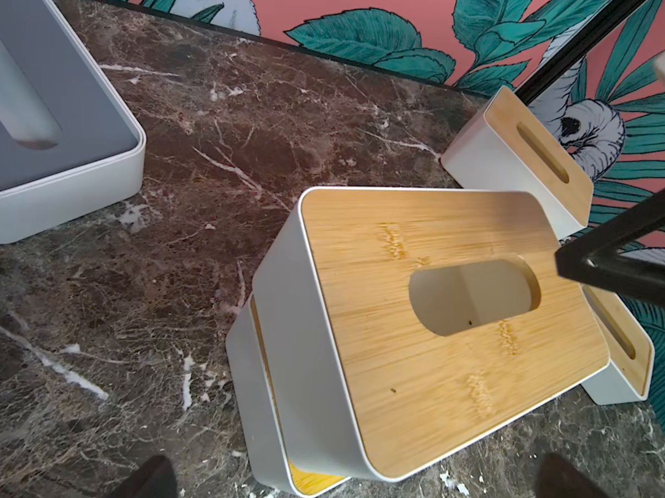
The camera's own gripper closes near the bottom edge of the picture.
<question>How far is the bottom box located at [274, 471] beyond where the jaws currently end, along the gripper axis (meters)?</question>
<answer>about 0.092 m</answer>
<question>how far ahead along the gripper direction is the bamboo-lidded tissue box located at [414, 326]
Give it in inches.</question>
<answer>about 3.3 in</answer>
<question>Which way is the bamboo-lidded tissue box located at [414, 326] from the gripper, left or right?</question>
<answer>right</answer>
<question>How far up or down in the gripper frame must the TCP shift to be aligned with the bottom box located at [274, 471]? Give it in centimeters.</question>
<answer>down by 12.9 cm</answer>
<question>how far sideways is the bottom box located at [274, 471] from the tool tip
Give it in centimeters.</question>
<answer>left by 4.9 cm</answer>
